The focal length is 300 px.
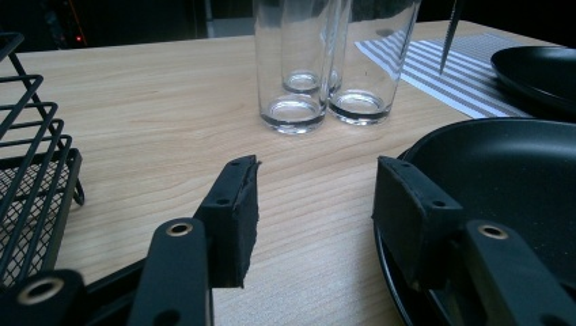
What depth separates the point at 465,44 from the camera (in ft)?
1.567

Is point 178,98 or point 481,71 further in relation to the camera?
point 481,71

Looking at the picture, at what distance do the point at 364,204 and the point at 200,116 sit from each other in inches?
6.43

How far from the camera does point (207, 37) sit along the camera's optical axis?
1.674 m

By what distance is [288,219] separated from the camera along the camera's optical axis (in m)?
0.170

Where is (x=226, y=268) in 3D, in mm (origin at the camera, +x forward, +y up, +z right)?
(75, -27, -16)

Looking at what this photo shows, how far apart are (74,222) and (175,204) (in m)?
0.054

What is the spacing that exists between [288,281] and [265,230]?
0.033m

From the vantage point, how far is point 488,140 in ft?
0.628

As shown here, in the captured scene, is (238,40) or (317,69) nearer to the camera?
(317,69)

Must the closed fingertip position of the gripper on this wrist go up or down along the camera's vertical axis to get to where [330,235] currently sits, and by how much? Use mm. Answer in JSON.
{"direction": "down", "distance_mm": 32}

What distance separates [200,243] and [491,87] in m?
0.382

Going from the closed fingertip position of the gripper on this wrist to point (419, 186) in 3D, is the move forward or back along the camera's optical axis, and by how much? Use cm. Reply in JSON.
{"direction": "back", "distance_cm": 3.4}

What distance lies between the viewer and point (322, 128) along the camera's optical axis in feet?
0.823

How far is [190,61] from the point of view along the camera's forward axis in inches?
14.57

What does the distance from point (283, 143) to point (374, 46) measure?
0.098 metres

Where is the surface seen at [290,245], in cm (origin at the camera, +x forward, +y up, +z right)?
(15.6, -4.3, 0.1)

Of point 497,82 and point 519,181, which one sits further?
point 497,82

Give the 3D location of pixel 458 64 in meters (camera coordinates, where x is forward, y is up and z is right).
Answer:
(0.395, 0.134, 0.229)

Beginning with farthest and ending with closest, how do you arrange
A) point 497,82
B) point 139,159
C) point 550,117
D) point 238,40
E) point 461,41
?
1. point 461,41
2. point 238,40
3. point 497,82
4. point 550,117
5. point 139,159

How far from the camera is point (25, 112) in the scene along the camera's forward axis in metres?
0.257

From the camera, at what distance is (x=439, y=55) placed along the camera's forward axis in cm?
42.5

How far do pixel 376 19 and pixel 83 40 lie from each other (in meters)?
1.865

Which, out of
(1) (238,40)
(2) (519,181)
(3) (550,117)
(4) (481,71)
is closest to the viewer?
(2) (519,181)

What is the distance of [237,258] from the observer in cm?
7.4

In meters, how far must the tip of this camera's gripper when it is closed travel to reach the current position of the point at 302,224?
0.060

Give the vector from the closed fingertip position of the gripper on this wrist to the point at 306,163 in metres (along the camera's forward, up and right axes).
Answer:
(0.098, 0.008, 0.003)
